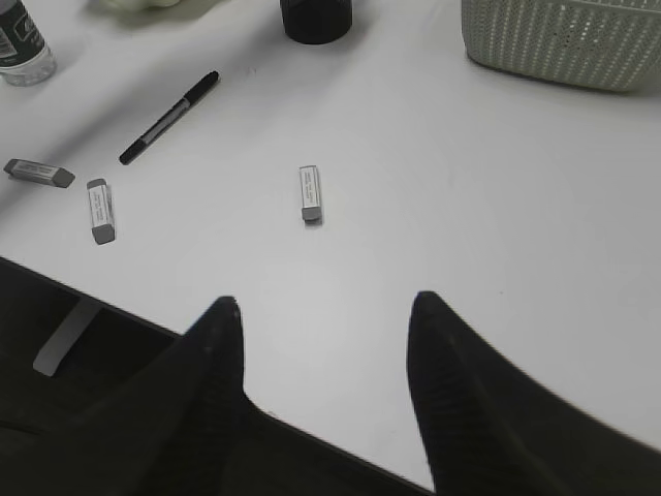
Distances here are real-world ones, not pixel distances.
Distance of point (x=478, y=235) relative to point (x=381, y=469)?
About 17.7 centimeters.
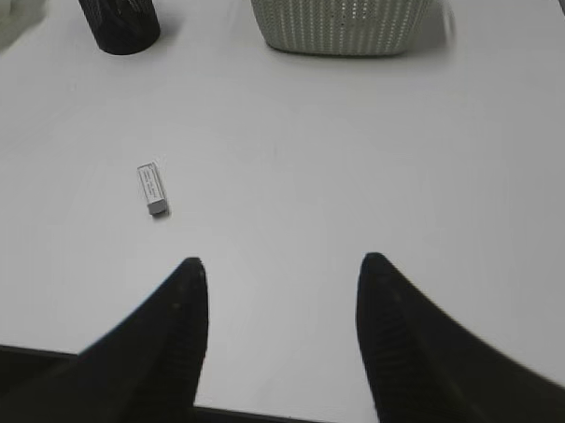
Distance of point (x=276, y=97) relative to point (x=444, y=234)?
About 21.5 centimeters.
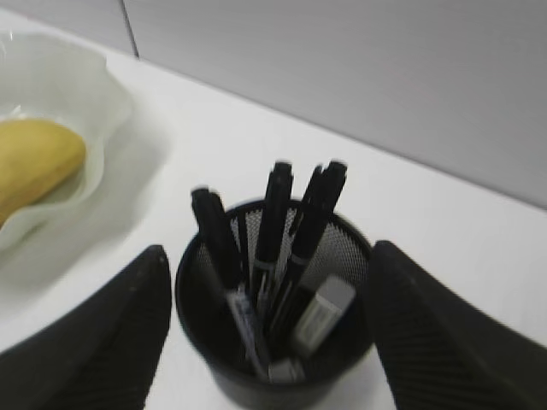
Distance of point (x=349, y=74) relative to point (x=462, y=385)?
About 26.7 centimeters.
